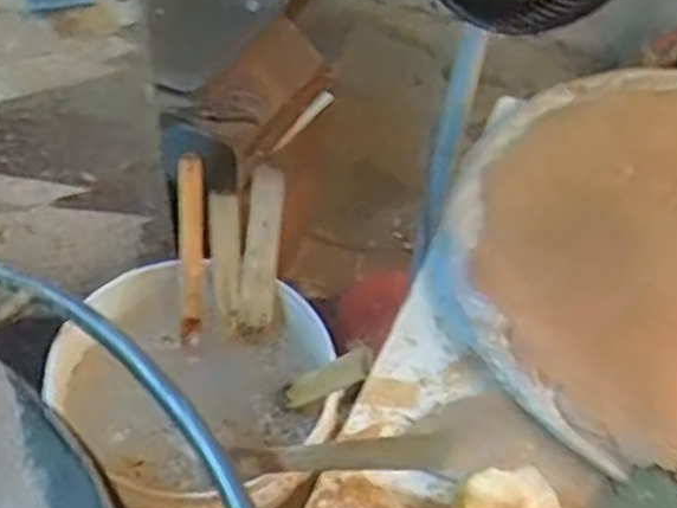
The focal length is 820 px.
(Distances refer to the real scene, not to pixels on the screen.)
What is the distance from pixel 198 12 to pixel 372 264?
644 mm

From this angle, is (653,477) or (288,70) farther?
(288,70)

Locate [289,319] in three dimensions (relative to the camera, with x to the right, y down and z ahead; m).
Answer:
(-0.053, 0.070, 0.888)

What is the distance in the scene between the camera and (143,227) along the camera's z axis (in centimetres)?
103.5

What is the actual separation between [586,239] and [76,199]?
66.2cm

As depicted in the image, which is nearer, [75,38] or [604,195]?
[75,38]

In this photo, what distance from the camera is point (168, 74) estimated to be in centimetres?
153.5

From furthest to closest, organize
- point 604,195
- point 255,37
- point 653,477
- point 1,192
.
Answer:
point 255,37 > point 604,195 > point 1,192 > point 653,477

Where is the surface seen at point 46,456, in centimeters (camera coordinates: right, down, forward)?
(-19.7, 13.6, 55.3)

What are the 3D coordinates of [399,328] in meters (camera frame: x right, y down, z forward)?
(0.066, 0.081, 0.896)

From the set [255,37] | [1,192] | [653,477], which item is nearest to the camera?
[653,477]

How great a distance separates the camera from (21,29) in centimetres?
83.7

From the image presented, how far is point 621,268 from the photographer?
102.5cm

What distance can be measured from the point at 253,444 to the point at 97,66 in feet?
1.436

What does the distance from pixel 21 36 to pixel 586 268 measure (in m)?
0.753

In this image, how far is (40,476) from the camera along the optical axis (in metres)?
0.542

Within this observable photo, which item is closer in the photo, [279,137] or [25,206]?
[25,206]

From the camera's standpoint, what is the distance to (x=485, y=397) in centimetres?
80.5

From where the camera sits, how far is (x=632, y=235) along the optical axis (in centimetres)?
104.7

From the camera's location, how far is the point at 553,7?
1035mm

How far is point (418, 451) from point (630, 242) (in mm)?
539

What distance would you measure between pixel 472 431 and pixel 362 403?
0.366 feet

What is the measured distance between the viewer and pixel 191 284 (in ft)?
2.955
